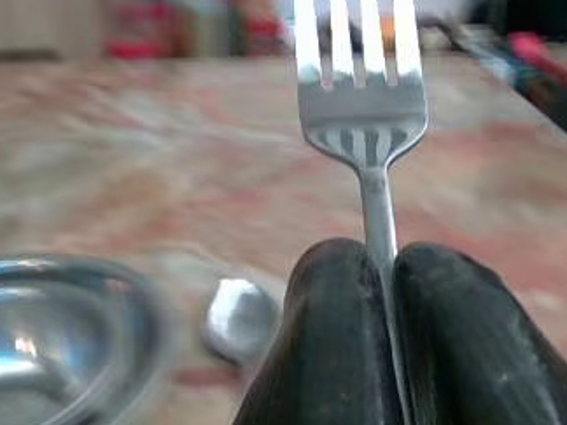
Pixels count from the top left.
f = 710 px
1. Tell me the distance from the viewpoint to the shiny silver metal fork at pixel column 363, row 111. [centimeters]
Roughly 12.7 centimeters.
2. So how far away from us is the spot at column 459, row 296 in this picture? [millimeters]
Roughly 76 millimeters from the viewpoint.
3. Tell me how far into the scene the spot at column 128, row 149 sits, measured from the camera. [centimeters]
It's about 64.1 centimeters away.
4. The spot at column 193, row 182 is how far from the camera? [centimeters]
The spot at column 193, row 182 sits about 56.2 centimeters away.
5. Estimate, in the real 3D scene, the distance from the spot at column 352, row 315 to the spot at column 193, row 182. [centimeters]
About 49.7 centimeters, straight-line.
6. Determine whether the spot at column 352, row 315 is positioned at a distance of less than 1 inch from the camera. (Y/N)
N.
